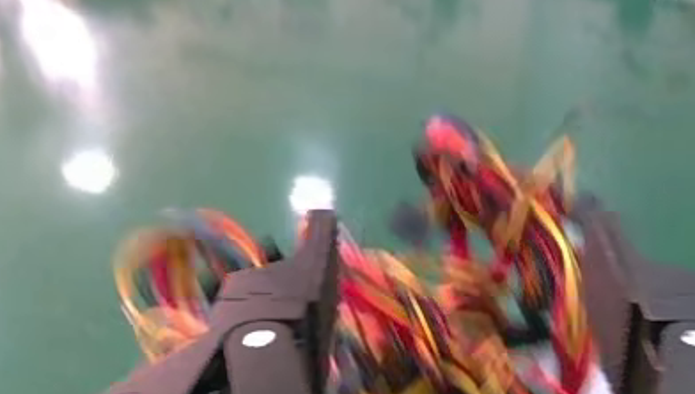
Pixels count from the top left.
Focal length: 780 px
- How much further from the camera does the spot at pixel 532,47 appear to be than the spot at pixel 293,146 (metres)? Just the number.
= 0.81
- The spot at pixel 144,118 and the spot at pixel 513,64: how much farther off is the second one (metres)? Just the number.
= 0.50
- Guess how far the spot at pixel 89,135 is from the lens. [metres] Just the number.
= 2.55
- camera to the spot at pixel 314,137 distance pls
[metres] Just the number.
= 2.61
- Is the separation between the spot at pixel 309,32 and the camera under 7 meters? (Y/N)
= Y
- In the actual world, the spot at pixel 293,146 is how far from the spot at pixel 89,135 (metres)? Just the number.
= 0.65
